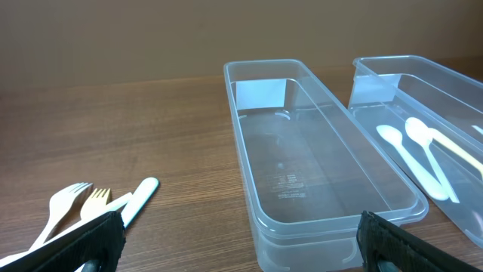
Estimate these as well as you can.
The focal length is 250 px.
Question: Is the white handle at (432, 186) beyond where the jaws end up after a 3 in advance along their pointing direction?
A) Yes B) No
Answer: A) Yes

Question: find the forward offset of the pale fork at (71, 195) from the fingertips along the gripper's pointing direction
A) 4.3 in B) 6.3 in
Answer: B) 6.3 in

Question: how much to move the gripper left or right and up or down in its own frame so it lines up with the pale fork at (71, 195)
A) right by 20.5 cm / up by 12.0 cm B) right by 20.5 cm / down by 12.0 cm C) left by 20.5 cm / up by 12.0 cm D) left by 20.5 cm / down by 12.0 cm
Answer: D) left by 20.5 cm / down by 12.0 cm

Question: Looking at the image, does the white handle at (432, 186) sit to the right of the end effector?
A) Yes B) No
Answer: A) Yes

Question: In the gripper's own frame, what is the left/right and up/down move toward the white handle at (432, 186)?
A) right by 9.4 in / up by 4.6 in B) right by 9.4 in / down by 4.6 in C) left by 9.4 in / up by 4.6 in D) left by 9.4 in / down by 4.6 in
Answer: B) right by 9.4 in / down by 4.6 in

